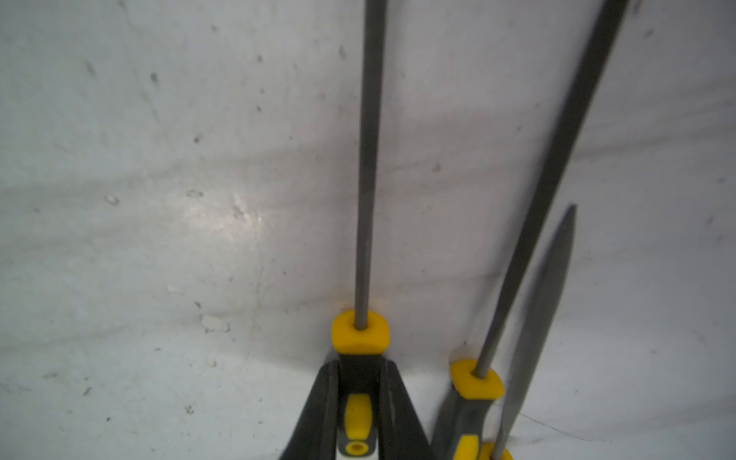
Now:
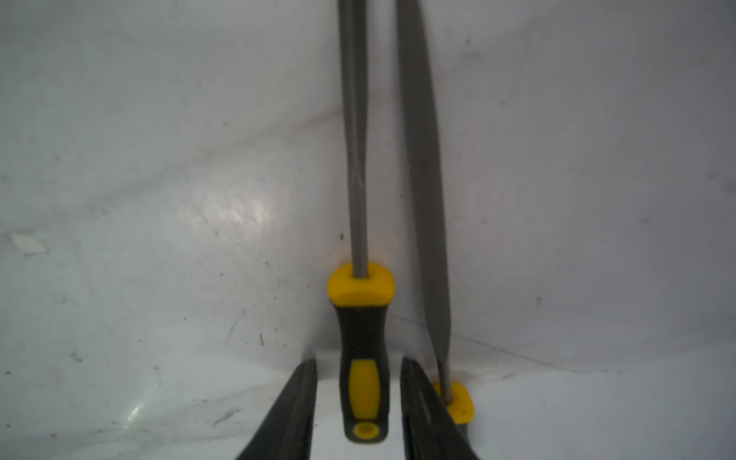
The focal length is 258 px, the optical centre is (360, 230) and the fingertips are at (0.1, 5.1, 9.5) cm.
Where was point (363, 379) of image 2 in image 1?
[467, 450]
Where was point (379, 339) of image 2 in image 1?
[482, 420]
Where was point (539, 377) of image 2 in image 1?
[558, 442]
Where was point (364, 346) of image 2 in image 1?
[473, 425]
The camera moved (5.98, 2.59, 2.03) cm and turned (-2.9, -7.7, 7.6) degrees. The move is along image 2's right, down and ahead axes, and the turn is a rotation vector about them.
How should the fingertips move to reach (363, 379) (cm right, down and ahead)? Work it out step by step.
Match in image 1: (467, 450)
Lens distortion: small
With the camera's turn undone = (467, 450) rotated by (2.9, 7.7, -7.6) degrees = (534, 425)
Disparity in x = 534 - 363 = 171 px
Pixels from centre = 534 - 360 = 174 px
Depth = (focal length · move right - pixels from centre · move ahead) / disparity = (258 · 5.98 - 174 · 2.03) / 171 = (1542.84 - 353.22) / 171 = 1189.62 / 171 = 7.0 cm
Right of the camera ≈ 0.1 cm
Down from the camera ≈ 3.8 cm
Offset = (right, down, depth) - fingertips = (0.1, 3.8, 7.0) - (0.1, 5.1, 9.5) = (0.0, -1.3, -2.5) cm
Between the fingers? no
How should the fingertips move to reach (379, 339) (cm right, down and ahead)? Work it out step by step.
Match in image 1: (482, 420)
Lens distortion: small
With the camera's turn undone = (482, 420) rotated by (2.9, 7.7, -7.6) degrees = (547, 394)
Disparity in x = 547 - 379 = 168 px
Pixels from centre = 547 - 360 = 187 px
Depth = (focal length · move right - pixels from centre · move ahead) / disparity = (258 · 5.98 - 187 · 2.03) / 168 = (1542.84 - 379.61) / 168 = 1163.23 / 168 = 6.9 cm
Right of the camera ≈ 0.5 cm
Down from the camera ≈ 2.7 cm
Offset = (right, down, depth) - fingertips = (0.5, 2.7, 6.9) - (0.1, 5.1, 9.5) = (0.4, -2.4, -2.6) cm
Between the fingers? no
